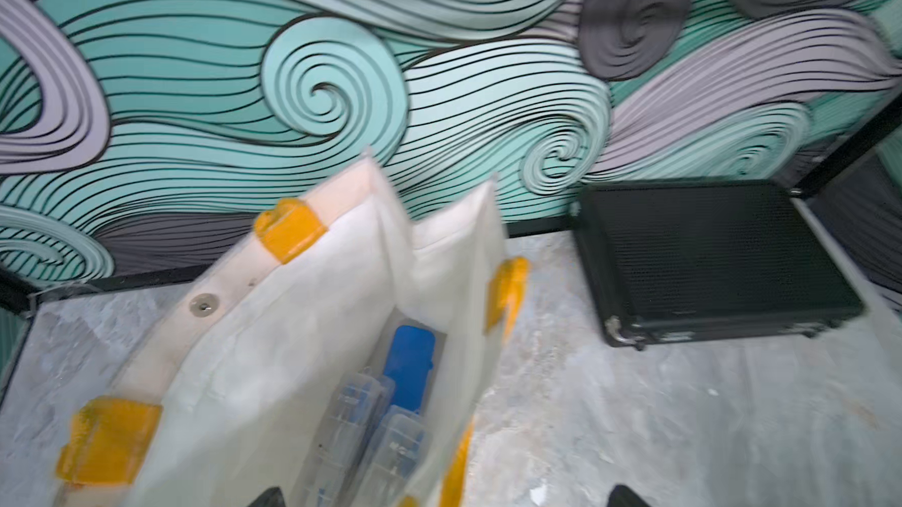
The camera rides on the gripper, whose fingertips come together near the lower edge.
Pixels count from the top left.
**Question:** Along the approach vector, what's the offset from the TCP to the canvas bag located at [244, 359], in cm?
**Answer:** Approximately 14.1cm.

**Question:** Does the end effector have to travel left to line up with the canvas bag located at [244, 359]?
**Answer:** Yes.

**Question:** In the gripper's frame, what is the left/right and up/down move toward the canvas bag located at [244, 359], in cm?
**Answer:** Move 14.5cm to the left and 5.6cm down.

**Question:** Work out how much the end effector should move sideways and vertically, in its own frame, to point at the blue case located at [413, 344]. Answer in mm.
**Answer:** Move 37mm to the left and 127mm down.

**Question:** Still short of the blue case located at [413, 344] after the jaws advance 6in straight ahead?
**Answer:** Yes.

